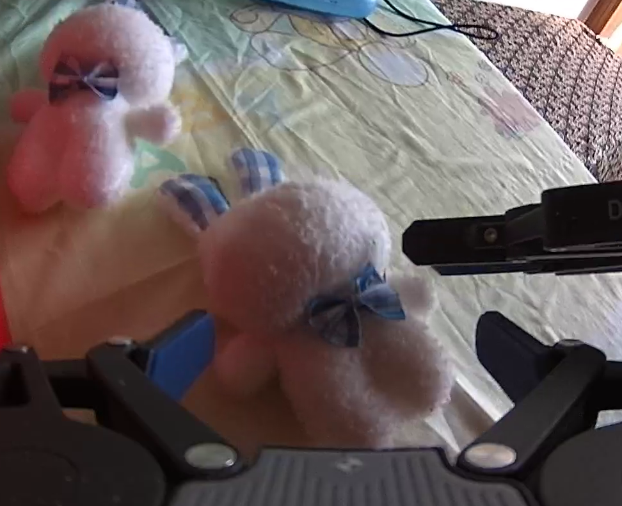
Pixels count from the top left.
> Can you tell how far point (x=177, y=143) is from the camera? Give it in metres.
That's 0.28 metres.
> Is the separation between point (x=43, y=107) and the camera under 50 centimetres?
Yes
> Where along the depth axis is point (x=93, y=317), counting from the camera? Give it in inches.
Approximately 8 inches.
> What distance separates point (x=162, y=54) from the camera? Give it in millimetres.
Looks like 237 millimetres.
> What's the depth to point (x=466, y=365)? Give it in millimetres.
Estimated at 241 millimetres.
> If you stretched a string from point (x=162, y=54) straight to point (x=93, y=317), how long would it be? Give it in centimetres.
I'd say 14 centimetres.
